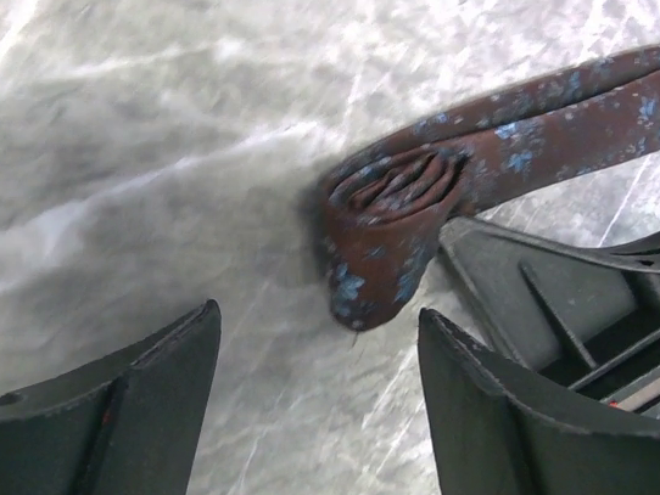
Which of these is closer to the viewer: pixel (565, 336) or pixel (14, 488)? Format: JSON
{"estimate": "pixel (14, 488)"}
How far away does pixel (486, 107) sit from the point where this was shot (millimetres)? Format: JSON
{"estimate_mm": 202}
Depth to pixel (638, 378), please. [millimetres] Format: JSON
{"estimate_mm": 167}
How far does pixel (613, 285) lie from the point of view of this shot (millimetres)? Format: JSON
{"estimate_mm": 185}
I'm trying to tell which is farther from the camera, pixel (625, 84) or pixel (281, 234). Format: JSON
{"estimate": "pixel (625, 84)"}
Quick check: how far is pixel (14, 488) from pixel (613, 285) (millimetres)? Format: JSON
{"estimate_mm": 198}
